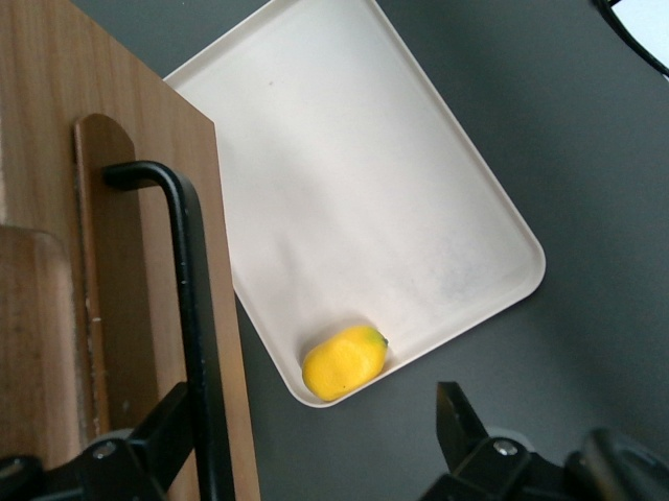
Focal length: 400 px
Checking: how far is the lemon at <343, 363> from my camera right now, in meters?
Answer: 0.346 meters
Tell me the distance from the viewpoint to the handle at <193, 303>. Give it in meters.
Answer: 0.136 meters
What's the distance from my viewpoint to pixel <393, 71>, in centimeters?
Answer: 39.3 centimeters
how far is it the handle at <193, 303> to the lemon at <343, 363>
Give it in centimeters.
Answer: 23.0 centimeters
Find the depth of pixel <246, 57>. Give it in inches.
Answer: 16.6 inches
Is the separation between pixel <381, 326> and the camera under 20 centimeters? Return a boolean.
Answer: false
